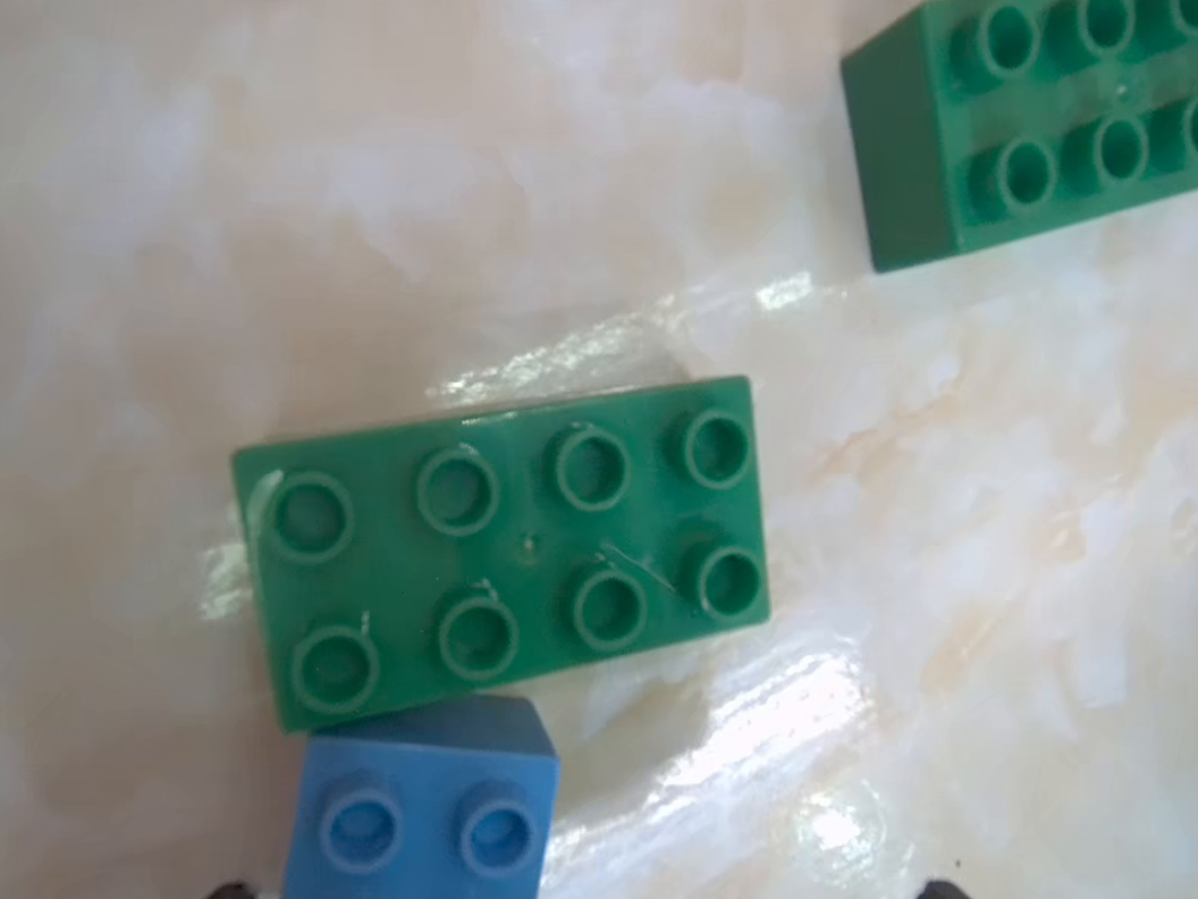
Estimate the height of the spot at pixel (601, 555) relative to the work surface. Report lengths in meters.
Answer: approximately 0.020 m
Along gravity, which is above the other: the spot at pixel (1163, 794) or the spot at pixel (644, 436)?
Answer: the spot at pixel (644, 436)
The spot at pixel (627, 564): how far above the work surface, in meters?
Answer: approximately 0.020 m
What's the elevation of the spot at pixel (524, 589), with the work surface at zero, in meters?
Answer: approximately 0.020 m
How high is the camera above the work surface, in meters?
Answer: approximately 0.110 m
